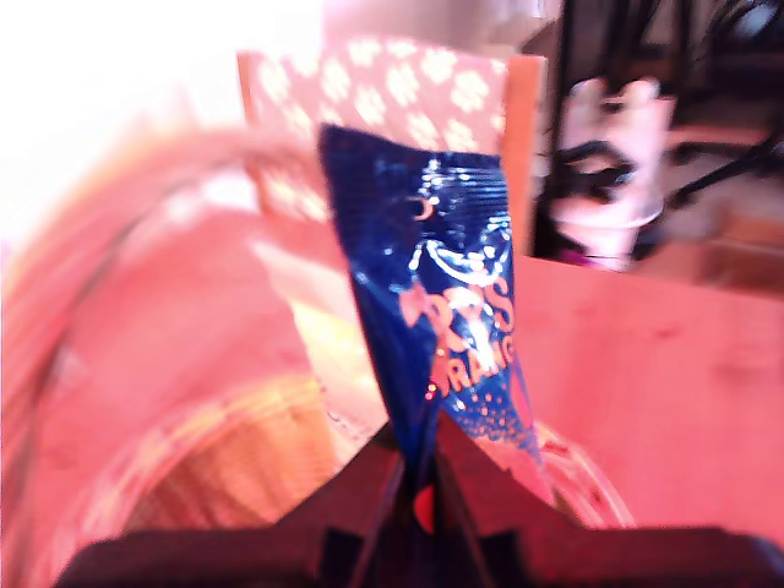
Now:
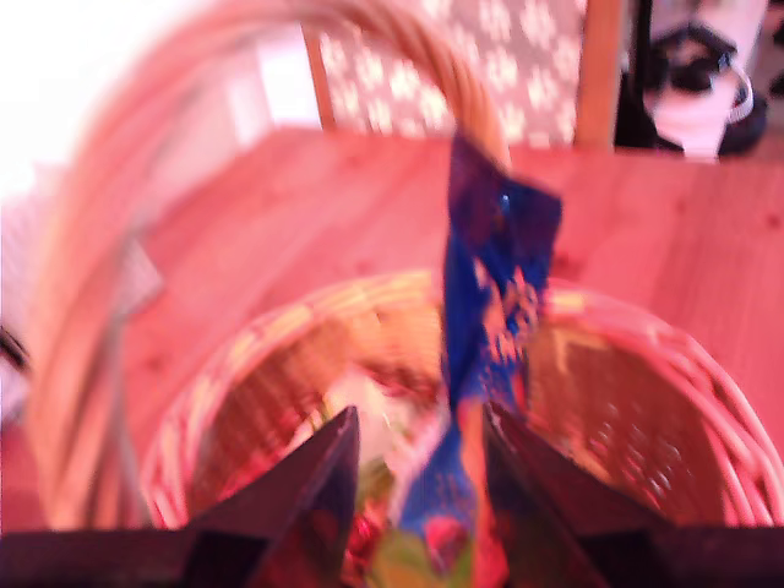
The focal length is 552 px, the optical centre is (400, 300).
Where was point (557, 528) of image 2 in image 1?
on the gripper
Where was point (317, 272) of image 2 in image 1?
[243, 360]
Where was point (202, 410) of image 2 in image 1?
[109, 522]
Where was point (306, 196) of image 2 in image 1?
[238, 281]
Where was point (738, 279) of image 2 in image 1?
[634, 386]
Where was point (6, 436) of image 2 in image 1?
out of view
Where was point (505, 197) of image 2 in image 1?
moved
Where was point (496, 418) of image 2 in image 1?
on the gripper
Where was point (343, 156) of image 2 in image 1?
[278, 243]
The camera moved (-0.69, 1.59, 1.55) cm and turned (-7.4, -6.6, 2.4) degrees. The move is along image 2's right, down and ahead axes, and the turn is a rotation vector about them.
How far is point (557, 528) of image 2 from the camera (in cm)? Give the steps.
In image 1: it moves with the camera, so can't triangulate
Estimated depth ≈ 8.2 cm
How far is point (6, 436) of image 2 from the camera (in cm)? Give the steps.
In image 1: out of view, so can't triangulate
Estimated depth ≈ 39.3 cm
